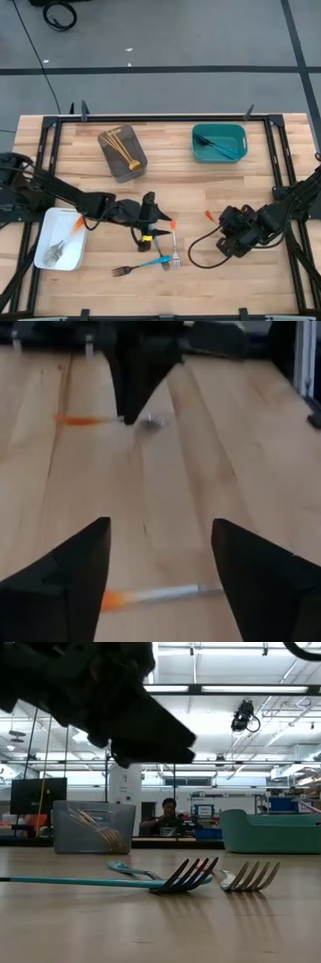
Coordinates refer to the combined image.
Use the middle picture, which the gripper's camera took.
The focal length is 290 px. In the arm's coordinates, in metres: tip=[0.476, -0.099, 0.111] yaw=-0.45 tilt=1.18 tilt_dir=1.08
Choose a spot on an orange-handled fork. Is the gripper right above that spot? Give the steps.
Orange-handled fork: pixel (151, 595)
Going straight down, the gripper lands at: (140, 639)
Gap right in the picture ≈ 0.007 m
Gap up in the picture ≈ 0.027 m
Picture right, in the arm's axes = (cos(yaw), sin(yaw)) = (cos(-0.45), sin(-0.45)) = (0.900, -0.435)
Picture up, in the arm's axes = (-sin(yaw), cos(yaw)) = (0.435, 0.900)
Move = gap right × picture right + gap up × picture up = 0.007 × (0.900, -0.435) + 0.027 × (0.435, 0.900) = (0.018, 0.021) m
Target = tip + move = (0.476, -0.099) + (0.018, 0.021) = (0.494, -0.078) m
Length of the move = √(0.018² + 0.021²) = 0.028 m
Lined up (within 0.02 m)? 0.028 ≥ 0.02, so no
